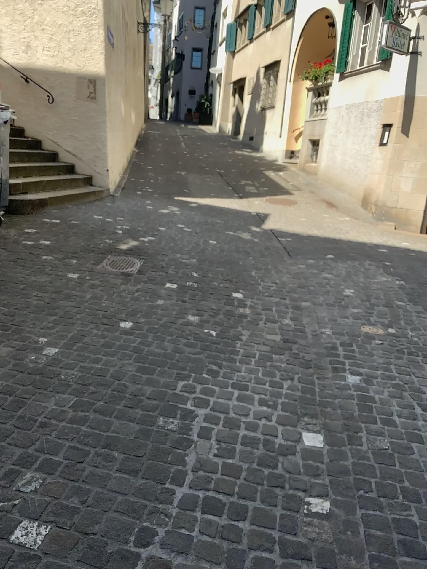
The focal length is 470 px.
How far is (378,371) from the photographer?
2.99 meters

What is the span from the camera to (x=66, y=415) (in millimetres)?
2213

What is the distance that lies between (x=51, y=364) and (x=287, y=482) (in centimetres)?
143

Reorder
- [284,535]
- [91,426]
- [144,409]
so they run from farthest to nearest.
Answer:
[144,409] → [91,426] → [284,535]

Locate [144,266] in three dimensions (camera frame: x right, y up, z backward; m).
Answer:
(-0.67, 0.15, -4.56)

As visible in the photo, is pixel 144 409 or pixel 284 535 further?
pixel 144 409

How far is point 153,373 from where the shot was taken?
2.67 m

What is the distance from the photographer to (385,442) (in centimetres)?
229

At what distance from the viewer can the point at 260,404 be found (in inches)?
98.1

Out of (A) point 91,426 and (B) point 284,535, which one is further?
(A) point 91,426

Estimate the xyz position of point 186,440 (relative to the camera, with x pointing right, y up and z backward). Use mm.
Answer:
(-125, -713, -2150)

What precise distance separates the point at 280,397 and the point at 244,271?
2.39 metres

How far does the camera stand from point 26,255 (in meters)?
4.50

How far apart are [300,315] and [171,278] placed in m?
1.24

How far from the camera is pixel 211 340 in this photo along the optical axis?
3184 millimetres

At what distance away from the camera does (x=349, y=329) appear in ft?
12.0

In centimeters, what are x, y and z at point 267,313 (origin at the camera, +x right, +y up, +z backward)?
(42, -24, -380)

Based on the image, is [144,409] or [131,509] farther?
[144,409]

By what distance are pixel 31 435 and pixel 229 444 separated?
87cm

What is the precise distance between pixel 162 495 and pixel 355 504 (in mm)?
766

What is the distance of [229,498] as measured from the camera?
184cm

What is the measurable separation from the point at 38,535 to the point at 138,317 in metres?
1.89

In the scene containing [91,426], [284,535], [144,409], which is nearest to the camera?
[284,535]
